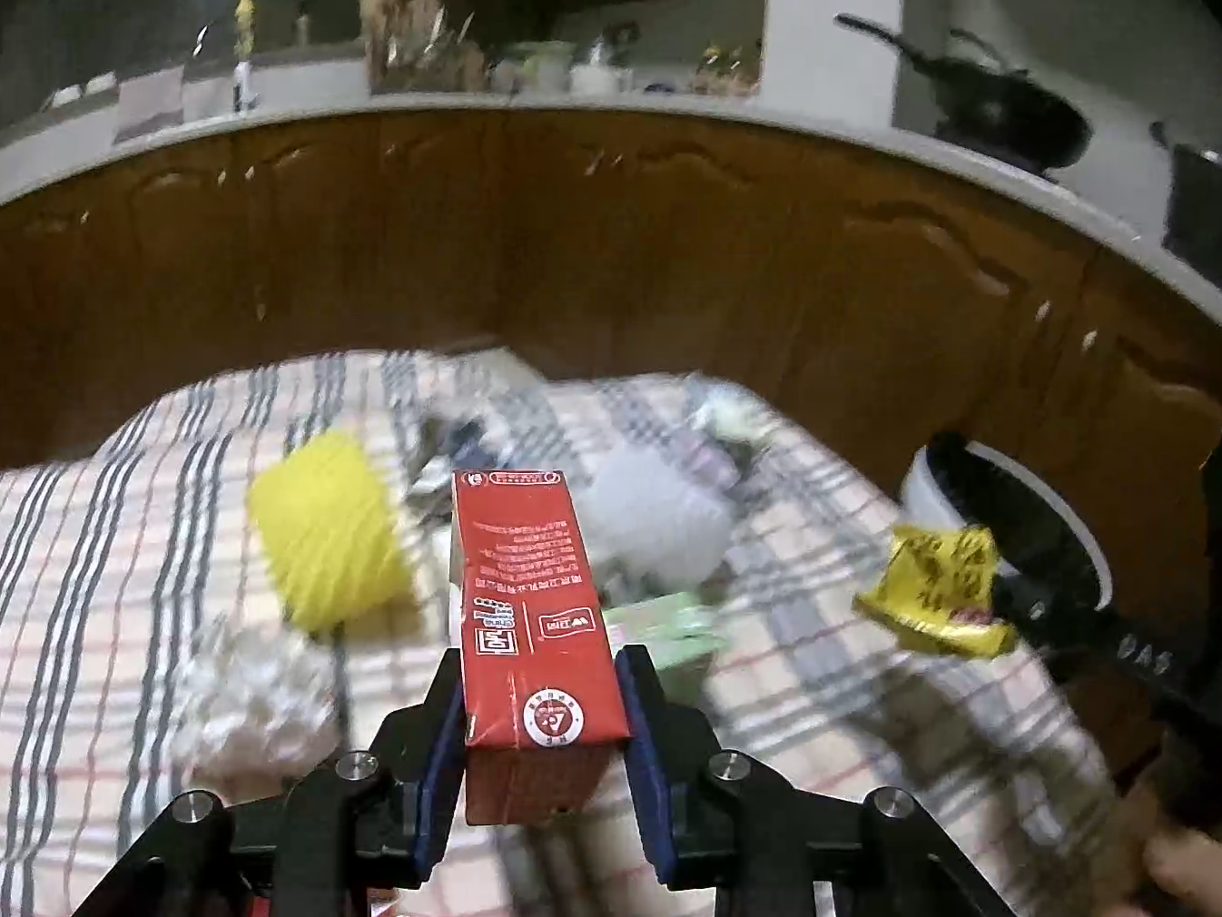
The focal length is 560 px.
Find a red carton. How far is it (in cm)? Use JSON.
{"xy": [539, 684], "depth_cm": 10.5}
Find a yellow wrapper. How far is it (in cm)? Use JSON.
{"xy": [932, 594], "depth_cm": 17.2}
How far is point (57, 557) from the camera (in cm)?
26.3
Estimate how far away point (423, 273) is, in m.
1.38
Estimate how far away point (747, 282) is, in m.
0.82
